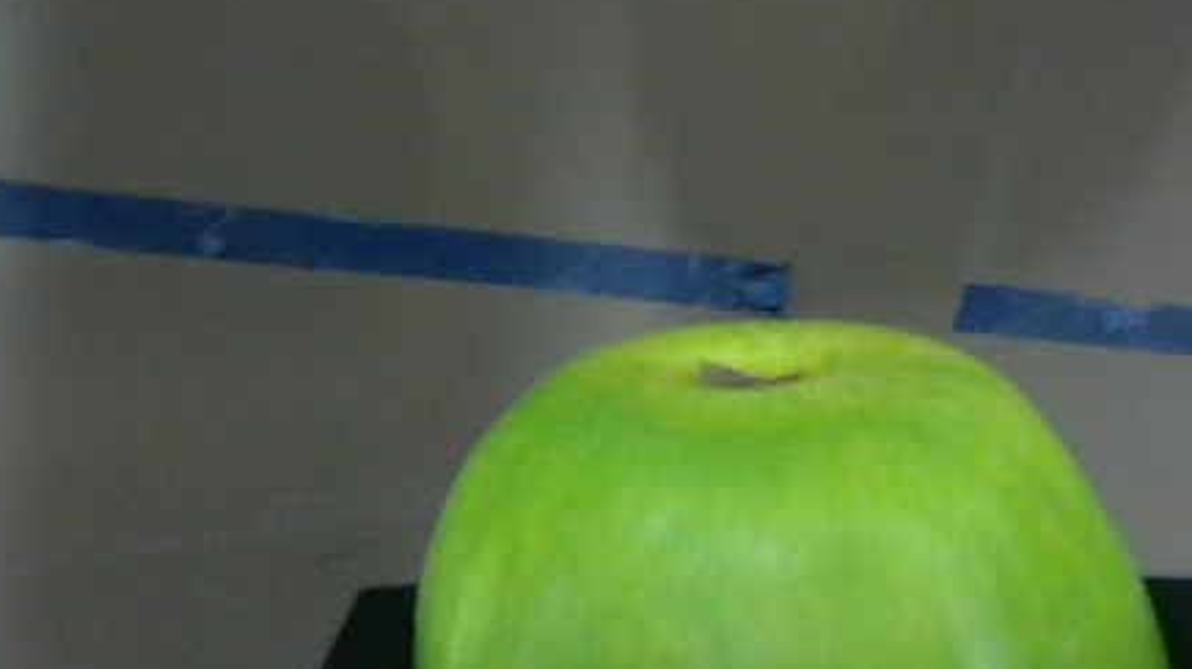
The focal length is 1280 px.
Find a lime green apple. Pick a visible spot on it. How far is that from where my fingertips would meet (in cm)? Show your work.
Where the fingertips would meet: pixel (772, 620), depth ≈ 16.0 cm
Lime green apple: pixel (755, 568), depth ≈ 13.3 cm
Forward = object depth - fingertip depth = 13.3 - 16.0 = -2.7 cm
Right of the fingertips ≈ -0.4 cm
Down from the fingertips ≈ -1.5 cm
Straight-line distance = √(forward² + right² + down²) = √((-2.7)² + (-0.4)² + (-1.5)²) = 3.1 cm
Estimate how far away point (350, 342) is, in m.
0.23
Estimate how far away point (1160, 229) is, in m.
0.24
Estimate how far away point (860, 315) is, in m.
0.24
